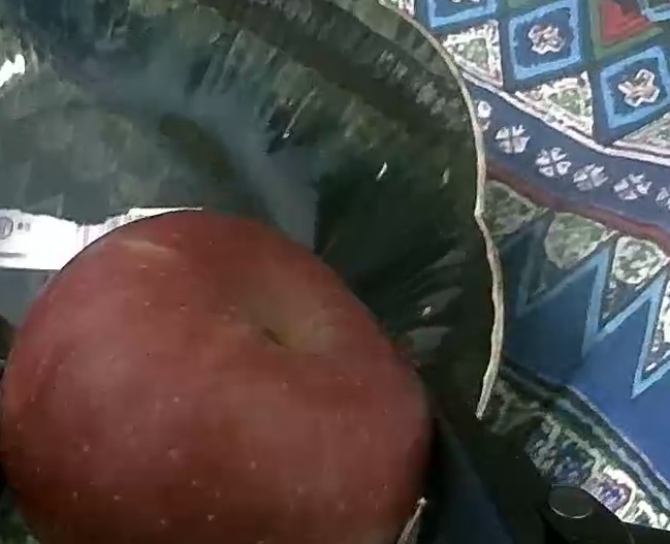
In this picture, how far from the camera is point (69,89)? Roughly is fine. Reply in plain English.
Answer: Looks like 20cm.
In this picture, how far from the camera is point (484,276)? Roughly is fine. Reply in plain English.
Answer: Looks like 13cm.
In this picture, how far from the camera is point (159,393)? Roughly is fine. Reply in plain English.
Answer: Looks like 8cm.
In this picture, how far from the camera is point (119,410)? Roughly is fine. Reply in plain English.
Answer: Looks like 8cm.
